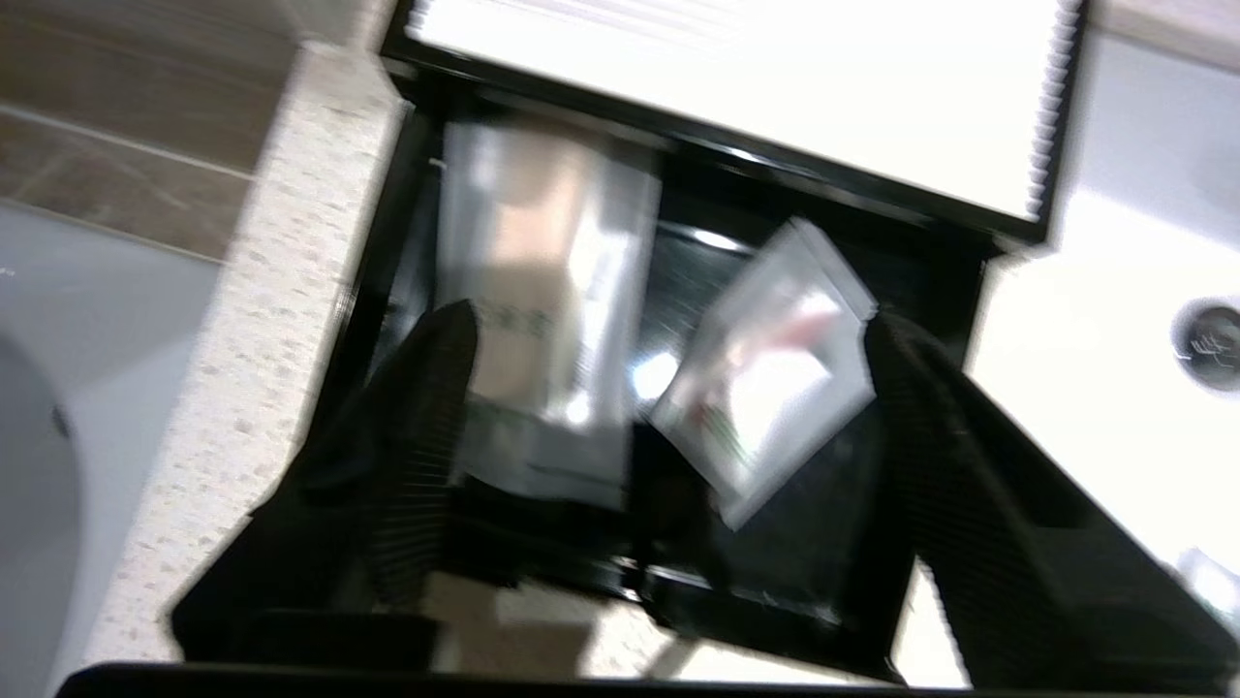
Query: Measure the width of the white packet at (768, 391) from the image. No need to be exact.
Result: 9 cm
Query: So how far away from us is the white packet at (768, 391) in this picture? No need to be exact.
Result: 22 cm
